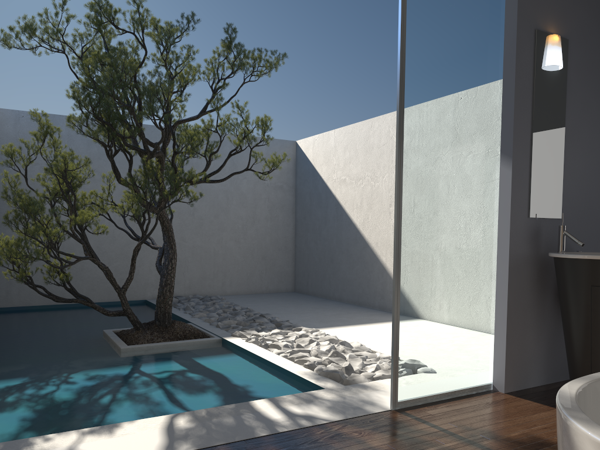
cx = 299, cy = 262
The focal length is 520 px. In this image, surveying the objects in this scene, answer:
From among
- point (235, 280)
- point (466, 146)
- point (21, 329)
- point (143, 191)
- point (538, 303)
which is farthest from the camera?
point (235, 280)

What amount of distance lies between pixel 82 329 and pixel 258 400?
343cm

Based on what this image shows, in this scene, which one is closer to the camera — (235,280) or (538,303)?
(538,303)

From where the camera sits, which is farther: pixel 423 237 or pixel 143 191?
pixel 143 191

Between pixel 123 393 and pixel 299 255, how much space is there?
5.96m

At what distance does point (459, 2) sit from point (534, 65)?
2.27ft

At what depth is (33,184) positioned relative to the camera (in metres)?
7.37

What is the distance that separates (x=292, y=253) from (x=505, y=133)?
6.22m

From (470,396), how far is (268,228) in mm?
6197

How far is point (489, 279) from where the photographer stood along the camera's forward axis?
3597mm

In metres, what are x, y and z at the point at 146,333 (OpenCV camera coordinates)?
(-1.55, 0.72, 5.23)

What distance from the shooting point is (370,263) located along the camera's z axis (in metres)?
7.58

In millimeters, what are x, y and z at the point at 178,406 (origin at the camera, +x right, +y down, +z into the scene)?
(-792, 940, 3377)

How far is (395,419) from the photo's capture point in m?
3.04

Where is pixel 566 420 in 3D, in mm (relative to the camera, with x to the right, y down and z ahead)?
(561, 332, 1090)

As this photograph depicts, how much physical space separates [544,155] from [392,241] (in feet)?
11.7

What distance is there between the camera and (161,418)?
304 centimetres

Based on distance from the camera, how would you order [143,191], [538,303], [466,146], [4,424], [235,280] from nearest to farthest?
1. [4,424]
2. [466,146]
3. [538,303]
4. [143,191]
5. [235,280]

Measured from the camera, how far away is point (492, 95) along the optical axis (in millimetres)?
3510

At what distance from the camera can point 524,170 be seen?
3.54 metres

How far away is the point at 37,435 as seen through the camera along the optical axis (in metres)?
2.89

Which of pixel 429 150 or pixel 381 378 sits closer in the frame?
pixel 429 150

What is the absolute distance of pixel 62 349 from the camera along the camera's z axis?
4.96 metres
